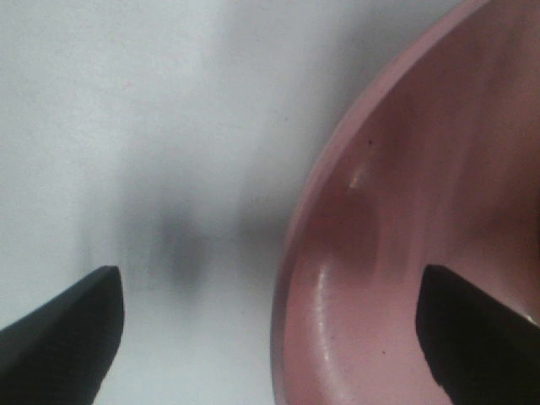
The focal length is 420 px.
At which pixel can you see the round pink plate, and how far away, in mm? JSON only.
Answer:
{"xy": [405, 169], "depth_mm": 126}

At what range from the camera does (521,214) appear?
0.13m

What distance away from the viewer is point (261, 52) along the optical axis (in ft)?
0.39

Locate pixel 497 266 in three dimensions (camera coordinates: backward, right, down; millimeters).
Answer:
(-138, 74, 26)

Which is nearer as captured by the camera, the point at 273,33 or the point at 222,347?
the point at 273,33

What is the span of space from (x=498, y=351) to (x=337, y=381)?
6.9 cm

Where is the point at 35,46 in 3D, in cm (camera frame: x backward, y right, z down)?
(-11.2, -6.1, -3.7)

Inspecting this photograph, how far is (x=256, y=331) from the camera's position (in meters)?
0.14

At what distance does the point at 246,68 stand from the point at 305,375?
0.318 feet

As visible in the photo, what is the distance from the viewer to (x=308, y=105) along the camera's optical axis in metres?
0.12

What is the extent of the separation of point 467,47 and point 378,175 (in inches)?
1.66

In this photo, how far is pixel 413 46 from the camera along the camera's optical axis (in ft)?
0.39

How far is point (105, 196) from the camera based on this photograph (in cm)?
12.3

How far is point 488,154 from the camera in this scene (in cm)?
12.7

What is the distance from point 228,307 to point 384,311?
0.05 m

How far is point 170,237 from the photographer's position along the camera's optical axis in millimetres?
128

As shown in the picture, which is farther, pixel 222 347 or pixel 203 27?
pixel 222 347
